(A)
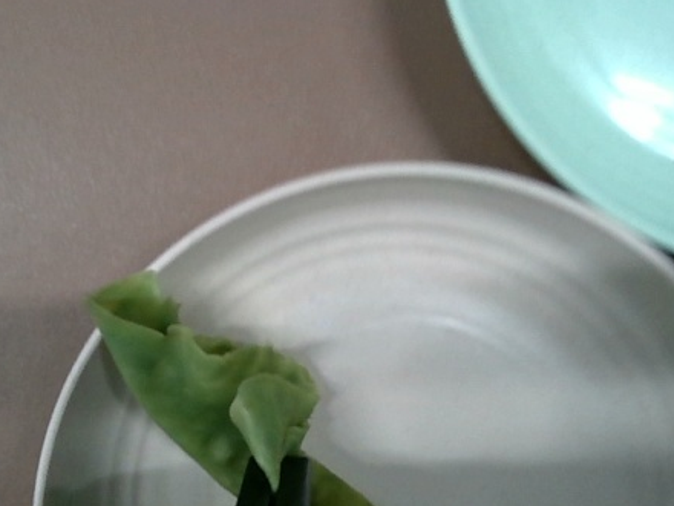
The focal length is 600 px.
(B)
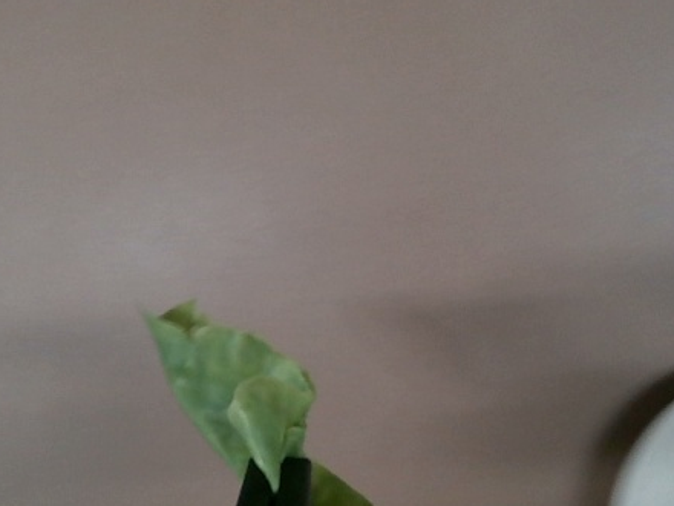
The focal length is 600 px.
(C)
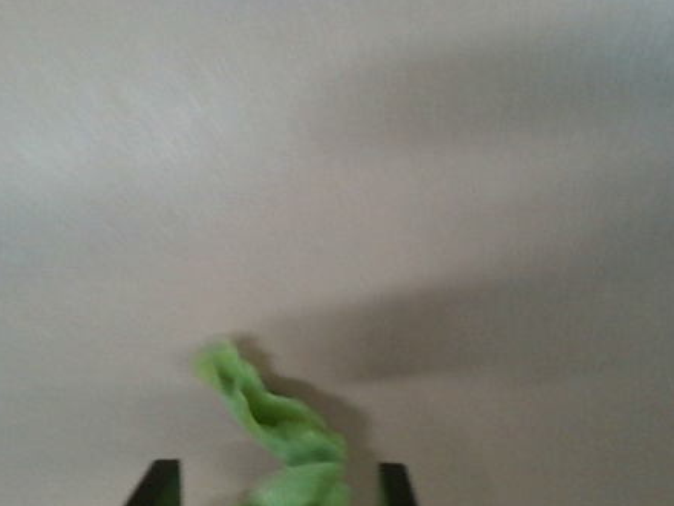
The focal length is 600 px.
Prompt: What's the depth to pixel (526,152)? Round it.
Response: 9 inches.

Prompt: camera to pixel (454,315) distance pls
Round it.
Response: 9 inches.

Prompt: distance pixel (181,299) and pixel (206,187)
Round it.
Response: 2 inches.

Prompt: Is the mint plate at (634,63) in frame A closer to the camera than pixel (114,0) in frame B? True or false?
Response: True.

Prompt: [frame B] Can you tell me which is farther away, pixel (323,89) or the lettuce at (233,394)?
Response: Pixel (323,89).

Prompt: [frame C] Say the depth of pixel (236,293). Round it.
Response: 9 inches.

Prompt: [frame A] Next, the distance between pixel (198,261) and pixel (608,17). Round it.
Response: 5 inches.

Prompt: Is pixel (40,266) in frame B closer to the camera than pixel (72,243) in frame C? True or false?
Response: False.

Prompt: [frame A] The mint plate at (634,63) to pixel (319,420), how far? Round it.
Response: 5 inches.

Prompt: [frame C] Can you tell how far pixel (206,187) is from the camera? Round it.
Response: 9 inches.

